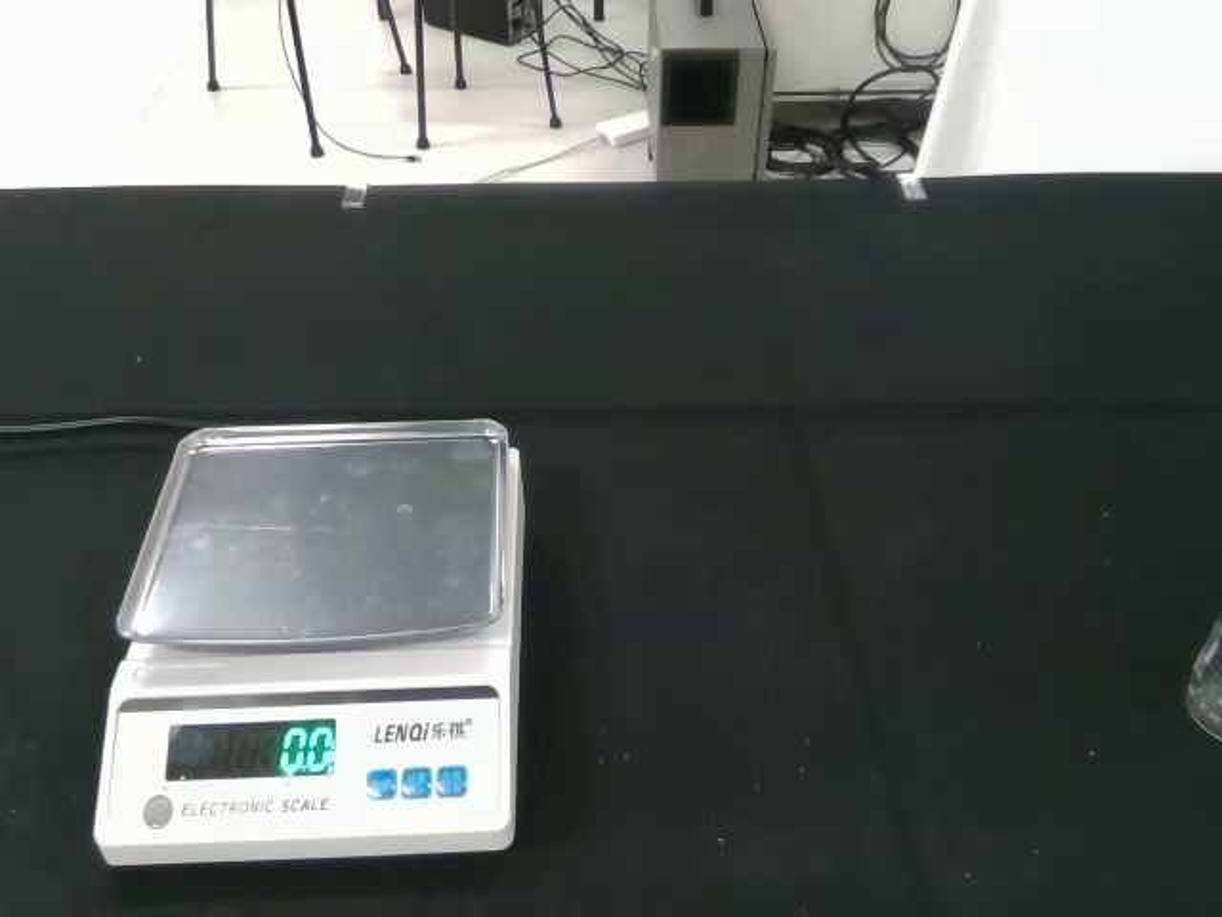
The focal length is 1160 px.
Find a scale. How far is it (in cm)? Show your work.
Location: (316, 686)
Edge pixels: (129, 648), (518, 636)
Size in the image = sqrt((518 - 129)**2 + (648 - 636)**2) = 389 px
Physical size ~ 18.6 cm
Depth = focal length * physical size / size in the image = 1160 * 18.6 / 389 = 55.5 cm
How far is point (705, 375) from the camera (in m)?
0.85
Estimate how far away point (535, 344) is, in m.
0.88
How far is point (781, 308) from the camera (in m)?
0.92
